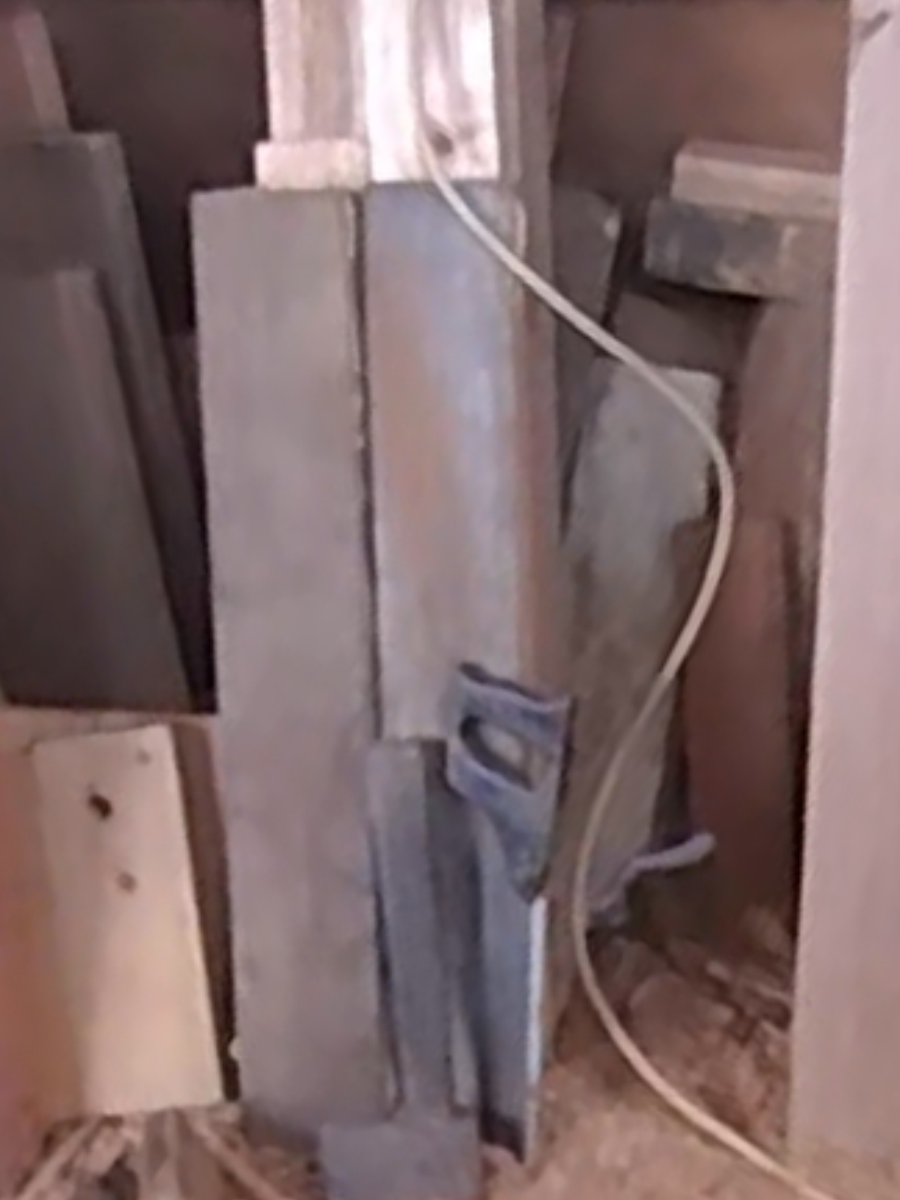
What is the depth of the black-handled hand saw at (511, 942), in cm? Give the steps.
Endpoints: (514, 679), (514, 1156)
True size ~ 33.2 cm
Size in the image = 1156 - 679 = 477 px
Focal length ~ 2050 px
Depth = focal length * true size / size in the image = 2050 * 33.2 / 477 = 142.7 cm
